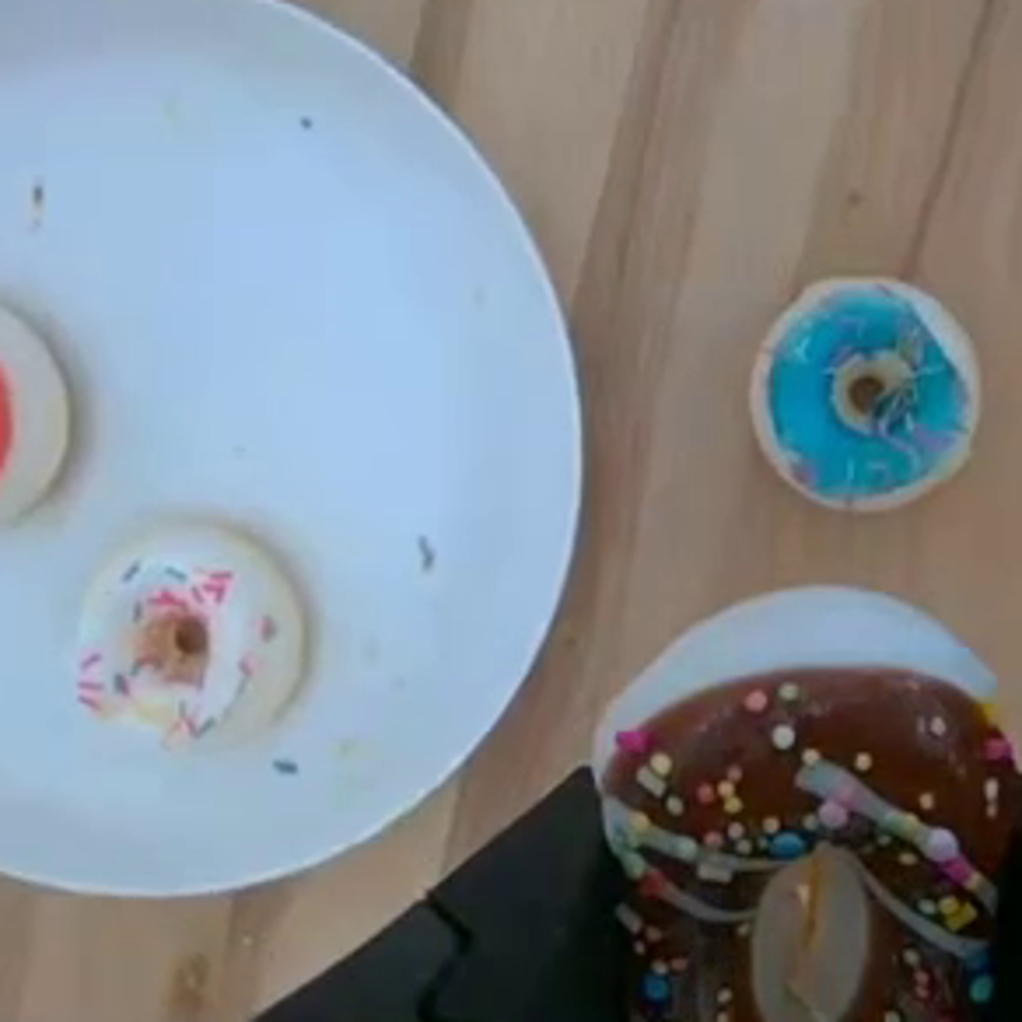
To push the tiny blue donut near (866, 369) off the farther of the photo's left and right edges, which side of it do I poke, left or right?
right
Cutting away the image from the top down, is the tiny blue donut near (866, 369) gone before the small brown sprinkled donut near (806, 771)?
yes
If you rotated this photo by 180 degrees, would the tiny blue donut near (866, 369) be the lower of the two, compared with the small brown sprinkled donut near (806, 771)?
yes
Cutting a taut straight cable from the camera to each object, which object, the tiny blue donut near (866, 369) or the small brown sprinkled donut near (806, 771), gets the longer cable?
the tiny blue donut
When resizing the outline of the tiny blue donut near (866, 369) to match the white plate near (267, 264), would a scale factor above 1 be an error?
no
